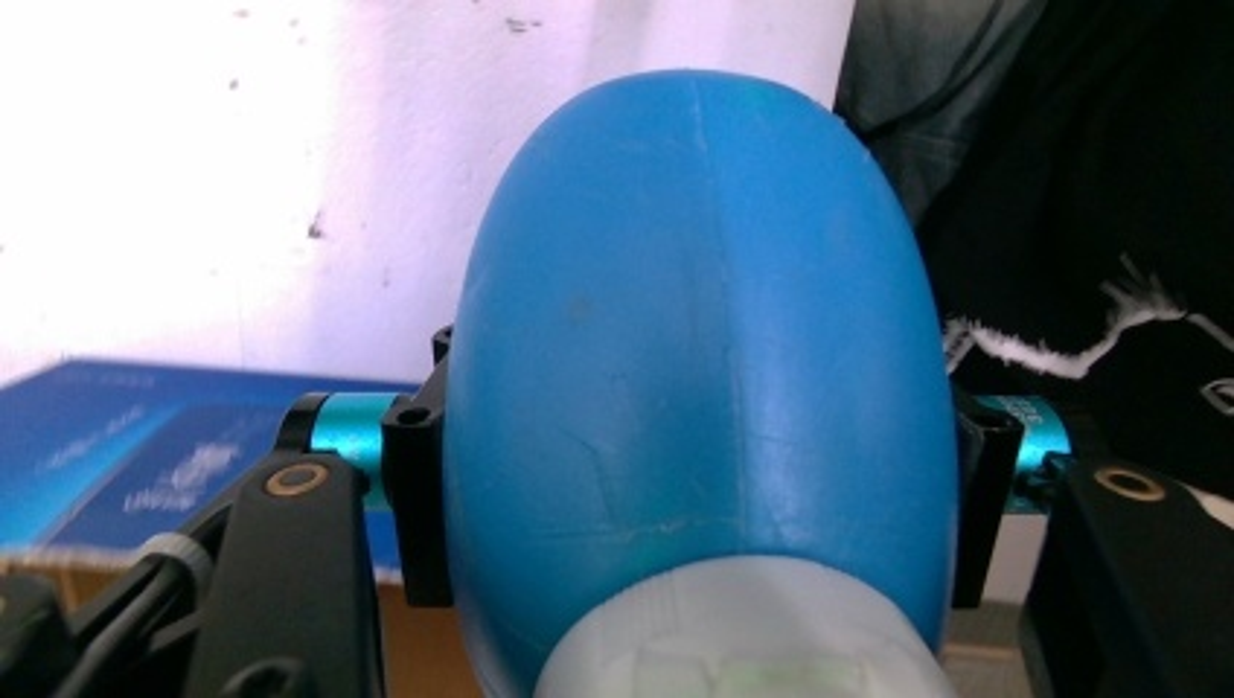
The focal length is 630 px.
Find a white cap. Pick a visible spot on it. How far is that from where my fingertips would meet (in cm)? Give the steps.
Where the fingertips would meet: pixel (670, 391), depth ≈ 11.4 cm
White cap: pixel (761, 626), depth ≈ 5.3 cm
Ahead = object depth − fingertip depth = 5.3 − 11.4 = -6.1 cm
Right of the fingertips ≈ 0.2 cm
Down from the fingertips ≈ 1.6 cm
Distance = √(ahead² + right² + down²) = √((-6.1)² + 0.2² + 1.6²) = 6.3 cm
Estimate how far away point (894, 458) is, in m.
0.068
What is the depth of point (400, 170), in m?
0.319
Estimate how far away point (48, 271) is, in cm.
32.2
